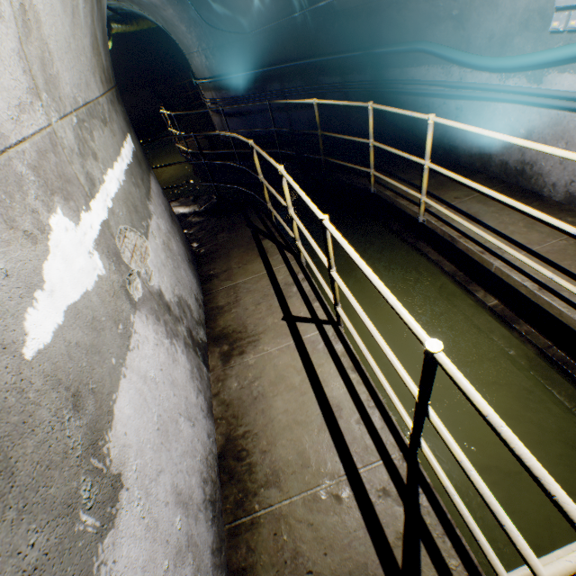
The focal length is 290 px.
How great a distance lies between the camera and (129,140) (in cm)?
295

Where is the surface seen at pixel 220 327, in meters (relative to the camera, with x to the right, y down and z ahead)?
(-0.77, 0.45, 3.31)

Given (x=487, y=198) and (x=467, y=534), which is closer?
(x=467, y=534)

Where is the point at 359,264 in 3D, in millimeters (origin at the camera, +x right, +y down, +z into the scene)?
(421, -140, 1696)

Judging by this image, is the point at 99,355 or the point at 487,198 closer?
the point at 99,355

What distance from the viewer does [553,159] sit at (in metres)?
3.47

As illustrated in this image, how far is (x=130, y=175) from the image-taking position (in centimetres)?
253

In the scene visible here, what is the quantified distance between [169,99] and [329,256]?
19563 mm

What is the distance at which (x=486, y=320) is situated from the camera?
3.58 metres

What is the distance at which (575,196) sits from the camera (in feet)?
11.1

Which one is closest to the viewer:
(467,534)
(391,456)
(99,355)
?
(99,355)

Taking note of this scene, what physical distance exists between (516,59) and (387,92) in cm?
223

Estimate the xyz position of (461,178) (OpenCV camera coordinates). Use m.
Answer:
(1.85, -1.17, 3.08)

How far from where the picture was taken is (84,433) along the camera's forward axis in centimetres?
104

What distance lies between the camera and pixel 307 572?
170cm

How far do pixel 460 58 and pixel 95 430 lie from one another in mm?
5505

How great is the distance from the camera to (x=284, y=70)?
21.7ft

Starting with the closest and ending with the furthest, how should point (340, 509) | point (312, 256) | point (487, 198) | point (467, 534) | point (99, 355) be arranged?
point (99, 355), point (340, 509), point (467, 534), point (487, 198), point (312, 256)

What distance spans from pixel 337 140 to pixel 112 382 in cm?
715

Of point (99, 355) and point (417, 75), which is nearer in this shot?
point (99, 355)

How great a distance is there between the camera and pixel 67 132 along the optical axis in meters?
1.56

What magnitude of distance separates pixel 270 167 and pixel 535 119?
5.07 metres

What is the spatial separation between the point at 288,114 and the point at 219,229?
4.26 metres
